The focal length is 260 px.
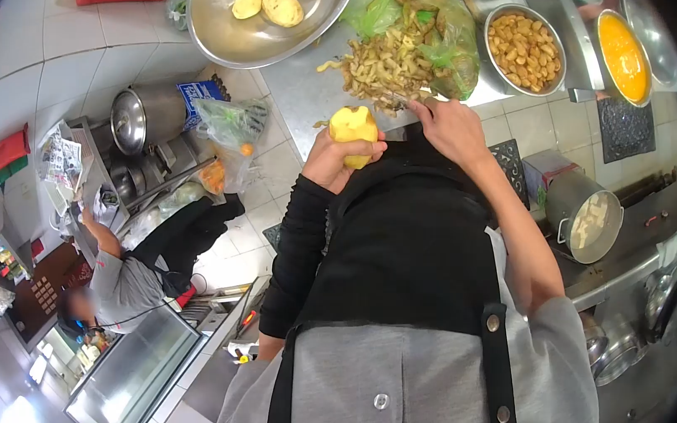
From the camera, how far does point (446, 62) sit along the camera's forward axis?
13.68 inches

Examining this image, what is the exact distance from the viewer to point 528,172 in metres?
1.099

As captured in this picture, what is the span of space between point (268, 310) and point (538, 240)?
17.08 inches

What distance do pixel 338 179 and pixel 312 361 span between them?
0.258 m

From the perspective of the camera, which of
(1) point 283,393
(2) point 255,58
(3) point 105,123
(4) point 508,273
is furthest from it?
(3) point 105,123

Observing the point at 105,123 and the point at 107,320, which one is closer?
the point at 107,320

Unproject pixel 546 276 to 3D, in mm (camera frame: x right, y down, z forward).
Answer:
(306, 87, 274)

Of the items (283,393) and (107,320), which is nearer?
(283,393)

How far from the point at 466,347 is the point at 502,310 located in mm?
47

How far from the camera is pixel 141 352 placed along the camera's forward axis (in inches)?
59.37

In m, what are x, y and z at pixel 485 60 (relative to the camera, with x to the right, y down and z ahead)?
(0.294, -0.305, 0.383)

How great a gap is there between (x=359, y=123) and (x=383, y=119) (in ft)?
0.556

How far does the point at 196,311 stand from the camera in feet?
7.352

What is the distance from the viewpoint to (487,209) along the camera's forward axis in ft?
1.222

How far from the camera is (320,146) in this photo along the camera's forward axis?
356 mm

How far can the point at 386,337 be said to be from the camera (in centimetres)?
19.8

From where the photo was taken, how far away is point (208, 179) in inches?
65.44

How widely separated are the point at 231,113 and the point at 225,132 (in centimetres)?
12.2

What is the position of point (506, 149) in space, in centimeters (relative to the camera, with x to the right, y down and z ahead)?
(91.5, -35.0, 115.7)

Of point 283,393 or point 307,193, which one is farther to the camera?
point 307,193

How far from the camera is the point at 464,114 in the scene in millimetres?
343

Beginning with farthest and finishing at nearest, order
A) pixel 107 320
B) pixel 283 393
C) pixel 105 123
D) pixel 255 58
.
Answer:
pixel 105 123, pixel 107 320, pixel 255 58, pixel 283 393

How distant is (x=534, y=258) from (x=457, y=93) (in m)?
0.294
